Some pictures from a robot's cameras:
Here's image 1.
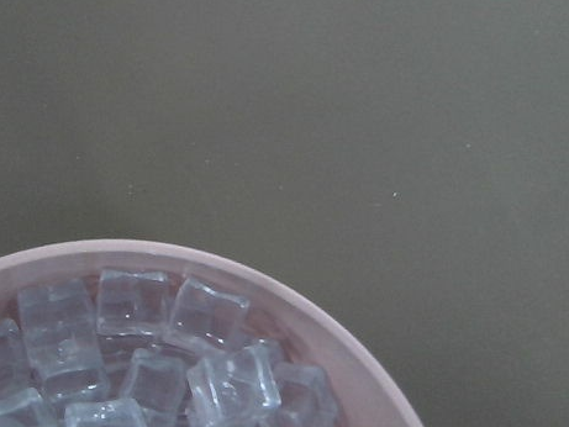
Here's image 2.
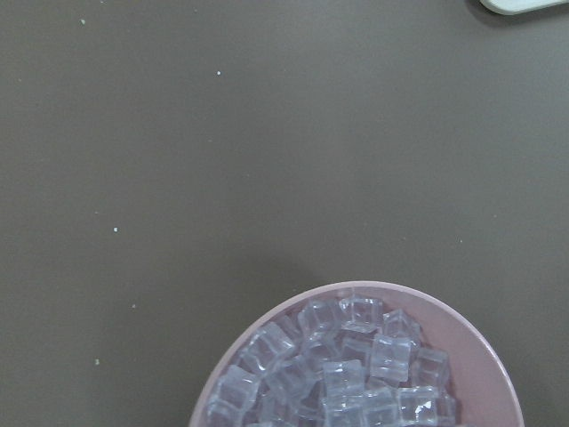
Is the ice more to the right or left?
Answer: Right
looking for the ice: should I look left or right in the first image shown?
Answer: Left
